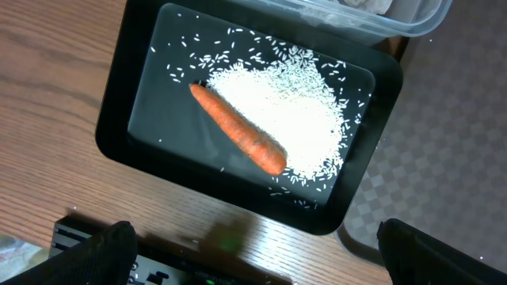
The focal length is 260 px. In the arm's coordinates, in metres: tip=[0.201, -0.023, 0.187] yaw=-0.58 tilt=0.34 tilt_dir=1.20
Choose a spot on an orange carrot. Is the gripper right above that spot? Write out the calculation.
Orange carrot: at (257, 146)
Where the gripper would land: (266, 155)
Error right in the image ≈ -0.010 m
Error up in the image ≈ 0.008 m
Image right, in the arm's axes = (cos(yaw), sin(yaw)) = (cos(-0.58), sin(-0.58)) = (0.836, -0.548)
Image up, in the arm's axes = (-sin(yaw), cos(yaw)) = (0.548, 0.836)
Move = error right × image right + error up × image up = -0.010 × (0.836, -0.548) + 0.008 × (0.548, 0.836) = (-0.004, 0.012) m
New position = tip + move = (0.201, -0.023) + (-0.004, 0.012) = (0.197, -0.011) m
Length of the move = √((-0.004)² + 0.012²) = 0.013 m
Lined up (within 0.02 m)? 0.013 < 0.02, so yes
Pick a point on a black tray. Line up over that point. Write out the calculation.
Black tray: at (155, 131)
Where the gripper would land: (266, 155)
Error right in the image ≈ -0.131 m
Error up in the image ≈ 0.021 m
Image right, in the arm's axes = (cos(yaw), sin(yaw)) = (cos(-0.58), sin(-0.58)) = (0.836, -0.548)
Image up, in the arm's axes = (-sin(yaw), cos(yaw)) = (0.548, 0.836)
Move = error right × image right + error up × image up = -0.131 × (0.836, -0.548) + 0.021 × (0.548, 0.836) = (-0.098, 0.089) m
New position = tip + move = (0.201, -0.023) + (-0.098, 0.089) = (0.103, 0.066) m
Length of the move = √((-0.098)² + 0.089²) = 0.132 m
Lined up before moving (within 0.02 m)? 0.132 ≥ 0.02, so no
